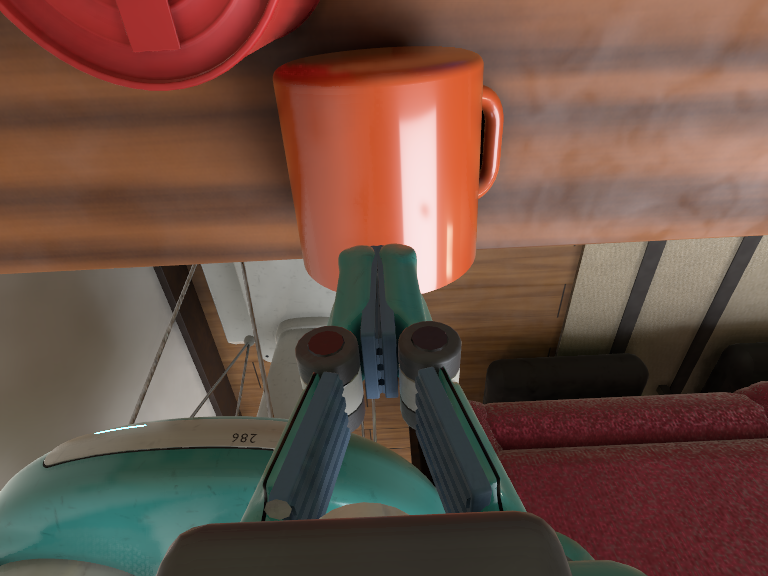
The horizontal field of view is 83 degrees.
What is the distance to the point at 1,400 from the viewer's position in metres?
0.651

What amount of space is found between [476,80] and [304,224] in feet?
0.332

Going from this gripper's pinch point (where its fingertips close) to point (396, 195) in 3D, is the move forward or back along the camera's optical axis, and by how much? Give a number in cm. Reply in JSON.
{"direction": "forward", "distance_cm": 4.7}

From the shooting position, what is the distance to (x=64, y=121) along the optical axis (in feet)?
0.840

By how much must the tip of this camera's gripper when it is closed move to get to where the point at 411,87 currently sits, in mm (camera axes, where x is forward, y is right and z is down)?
(26, 12, -79)

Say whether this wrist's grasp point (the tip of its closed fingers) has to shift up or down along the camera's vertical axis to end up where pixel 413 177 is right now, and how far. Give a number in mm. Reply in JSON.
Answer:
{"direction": "up", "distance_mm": 50}

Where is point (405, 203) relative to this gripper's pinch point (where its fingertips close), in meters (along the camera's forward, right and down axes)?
(0.050, 0.011, -0.040)

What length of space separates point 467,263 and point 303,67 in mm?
120

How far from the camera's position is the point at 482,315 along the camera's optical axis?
1355 millimetres

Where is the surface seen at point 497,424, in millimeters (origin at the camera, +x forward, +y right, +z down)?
(1023, 269, 324)

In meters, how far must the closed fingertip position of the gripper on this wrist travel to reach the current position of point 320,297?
0.908

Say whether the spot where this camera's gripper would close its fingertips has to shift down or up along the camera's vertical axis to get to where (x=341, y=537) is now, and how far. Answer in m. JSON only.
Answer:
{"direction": "down", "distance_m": 0.016}

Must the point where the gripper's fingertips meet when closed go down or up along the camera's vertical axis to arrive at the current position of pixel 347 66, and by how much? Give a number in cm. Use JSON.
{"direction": "up", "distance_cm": 9.4}

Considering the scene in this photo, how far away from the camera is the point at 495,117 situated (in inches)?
9.81

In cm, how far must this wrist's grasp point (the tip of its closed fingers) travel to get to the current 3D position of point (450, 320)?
125.0

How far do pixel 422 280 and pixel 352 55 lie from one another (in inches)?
4.51

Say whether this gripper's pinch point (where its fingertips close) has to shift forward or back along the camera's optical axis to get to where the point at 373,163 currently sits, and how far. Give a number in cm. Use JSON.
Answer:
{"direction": "forward", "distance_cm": 3.9}

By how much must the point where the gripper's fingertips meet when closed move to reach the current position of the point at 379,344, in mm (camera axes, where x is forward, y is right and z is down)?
(-29, 0, 11)

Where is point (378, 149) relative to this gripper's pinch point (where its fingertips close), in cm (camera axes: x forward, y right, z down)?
(3.6, -0.1, -5.9)

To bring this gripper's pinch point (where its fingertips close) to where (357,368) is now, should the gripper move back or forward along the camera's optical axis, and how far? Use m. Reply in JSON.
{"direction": "back", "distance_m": 0.034}
